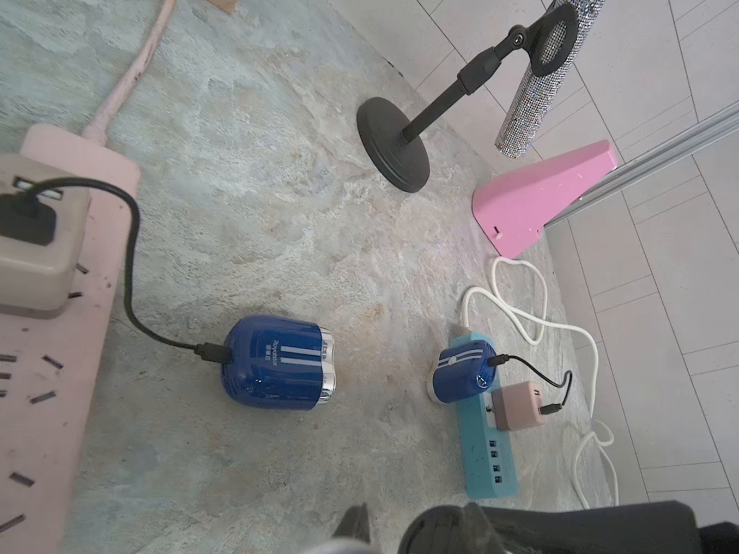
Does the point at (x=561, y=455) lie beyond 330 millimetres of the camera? Yep
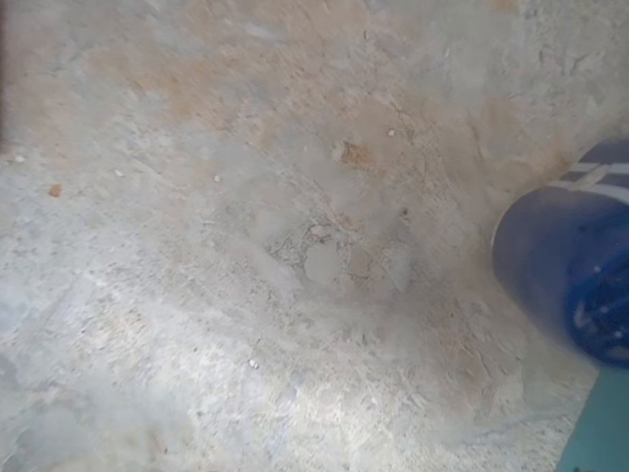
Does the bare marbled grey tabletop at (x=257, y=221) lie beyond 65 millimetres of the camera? Yep
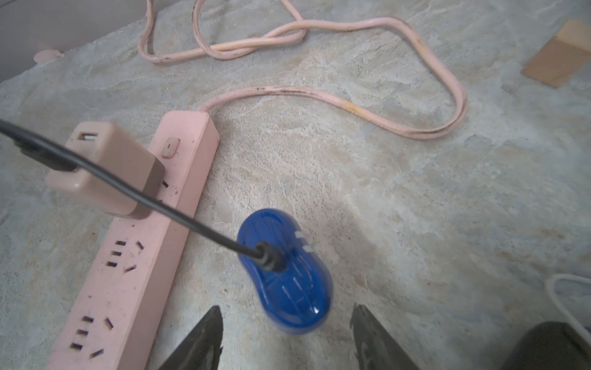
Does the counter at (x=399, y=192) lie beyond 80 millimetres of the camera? Yep
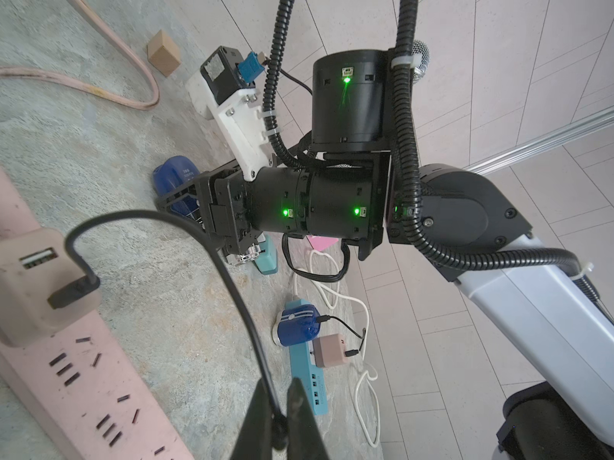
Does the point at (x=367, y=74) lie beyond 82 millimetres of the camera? Yep
